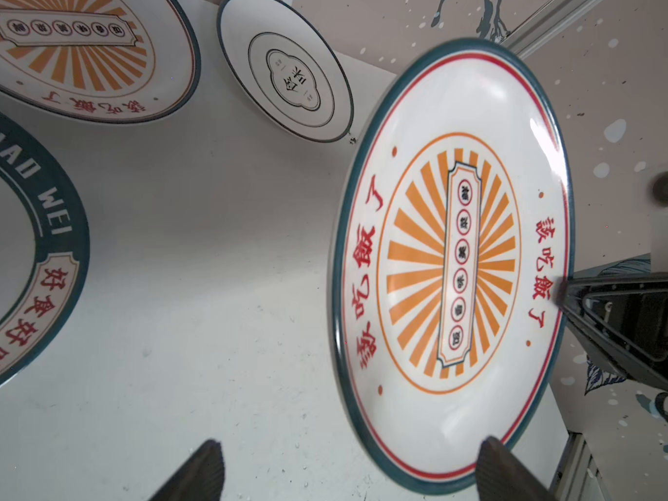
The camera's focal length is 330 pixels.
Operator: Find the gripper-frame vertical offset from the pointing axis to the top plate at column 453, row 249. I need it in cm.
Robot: Move 2.4 centimeters up.
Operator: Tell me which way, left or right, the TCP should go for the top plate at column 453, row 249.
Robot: Right for the top plate at column 453, row 249.
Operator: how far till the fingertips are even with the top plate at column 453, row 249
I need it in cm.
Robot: It's 8.0 centimeters.
